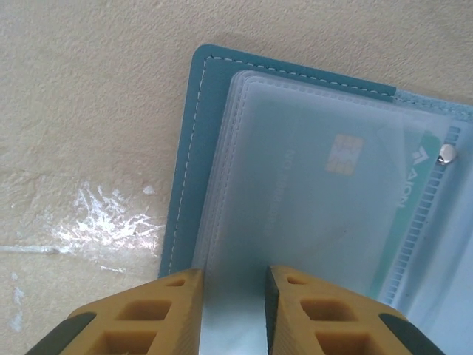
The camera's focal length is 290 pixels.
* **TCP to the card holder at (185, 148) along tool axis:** 1.7 centimetres
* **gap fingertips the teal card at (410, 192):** 6.3 centimetres
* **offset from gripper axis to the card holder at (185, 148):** left 1.6 centimetres and up 3.9 centimetres
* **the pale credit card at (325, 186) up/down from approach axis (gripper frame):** up 3.0 centimetres
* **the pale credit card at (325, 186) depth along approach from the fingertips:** 0.9 centimetres
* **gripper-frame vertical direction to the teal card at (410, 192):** up
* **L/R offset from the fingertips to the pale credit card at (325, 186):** right 2.7 centimetres
